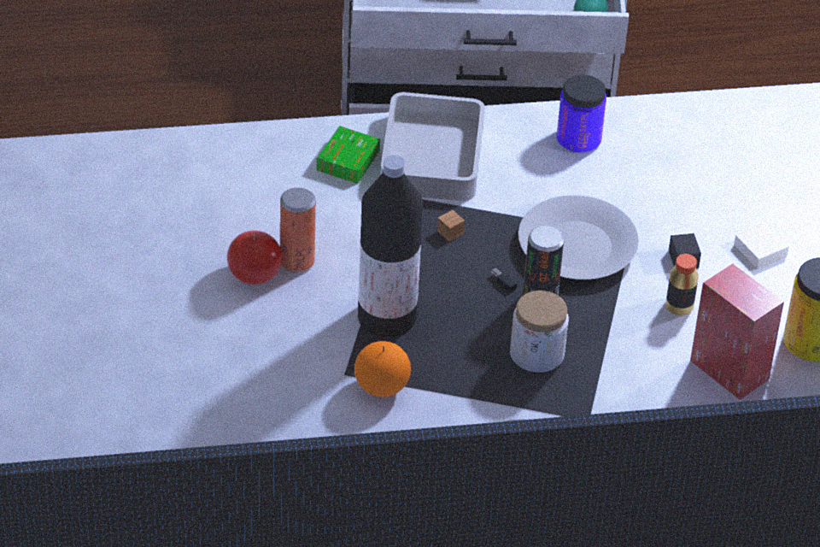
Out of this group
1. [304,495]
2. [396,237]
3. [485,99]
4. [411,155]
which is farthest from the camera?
[485,99]

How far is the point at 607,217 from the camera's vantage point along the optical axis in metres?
4.121

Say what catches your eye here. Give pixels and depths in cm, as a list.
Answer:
- can (543,260): 391.0 cm

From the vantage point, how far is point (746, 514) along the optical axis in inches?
142.49

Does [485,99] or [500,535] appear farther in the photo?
[485,99]

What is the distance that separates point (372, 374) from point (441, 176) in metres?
0.448

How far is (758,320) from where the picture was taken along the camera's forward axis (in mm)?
3769

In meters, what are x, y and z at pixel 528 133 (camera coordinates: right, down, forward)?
(0.189, -0.224, 4.272)

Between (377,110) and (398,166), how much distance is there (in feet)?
5.245

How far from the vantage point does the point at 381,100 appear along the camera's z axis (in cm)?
548.3

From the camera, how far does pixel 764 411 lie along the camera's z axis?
347.1 centimetres

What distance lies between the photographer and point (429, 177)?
4128 mm

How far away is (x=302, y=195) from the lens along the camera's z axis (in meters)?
3.957

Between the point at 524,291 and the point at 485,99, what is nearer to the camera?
the point at 524,291

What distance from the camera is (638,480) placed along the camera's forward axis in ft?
11.599

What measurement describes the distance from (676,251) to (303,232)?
56.9cm

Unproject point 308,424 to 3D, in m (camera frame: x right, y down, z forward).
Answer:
(-0.145, 0.216, 3.817)

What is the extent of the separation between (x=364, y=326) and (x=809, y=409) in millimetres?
758
